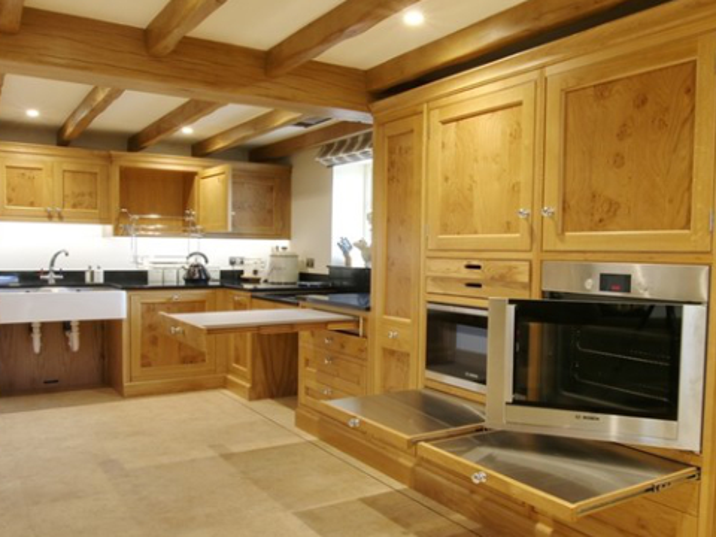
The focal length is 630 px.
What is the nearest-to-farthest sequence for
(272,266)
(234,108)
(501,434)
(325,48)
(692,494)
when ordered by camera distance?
(692,494), (501,434), (325,48), (234,108), (272,266)

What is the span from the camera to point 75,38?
107 inches

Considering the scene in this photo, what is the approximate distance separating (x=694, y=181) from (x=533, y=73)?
79 cm

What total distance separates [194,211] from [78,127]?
4.25 ft

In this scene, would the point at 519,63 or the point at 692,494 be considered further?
the point at 519,63

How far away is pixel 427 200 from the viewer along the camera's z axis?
293 cm

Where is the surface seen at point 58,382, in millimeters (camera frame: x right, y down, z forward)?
(-2380, 913, 5224)

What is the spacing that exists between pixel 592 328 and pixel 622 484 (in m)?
0.48

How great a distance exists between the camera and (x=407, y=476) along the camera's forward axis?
10.1 ft

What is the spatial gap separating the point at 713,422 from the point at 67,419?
12.8 feet

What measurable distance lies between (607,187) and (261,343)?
10.5ft

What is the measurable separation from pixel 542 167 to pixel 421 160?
0.75m

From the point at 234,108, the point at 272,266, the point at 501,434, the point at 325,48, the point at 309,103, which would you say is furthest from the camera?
the point at 272,266

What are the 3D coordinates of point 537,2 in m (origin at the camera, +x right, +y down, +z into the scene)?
(0.68, -1.01, 2.37)

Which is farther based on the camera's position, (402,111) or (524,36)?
(402,111)

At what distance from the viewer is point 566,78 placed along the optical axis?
2.25 metres

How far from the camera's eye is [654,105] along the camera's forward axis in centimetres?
198

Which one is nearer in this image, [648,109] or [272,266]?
[648,109]

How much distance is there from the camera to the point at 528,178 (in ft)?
7.83

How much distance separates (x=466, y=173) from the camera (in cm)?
271

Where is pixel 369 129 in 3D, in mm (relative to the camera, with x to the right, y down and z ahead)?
(82, -947, 4315)

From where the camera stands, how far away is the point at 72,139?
200 inches

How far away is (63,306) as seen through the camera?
4.62 m
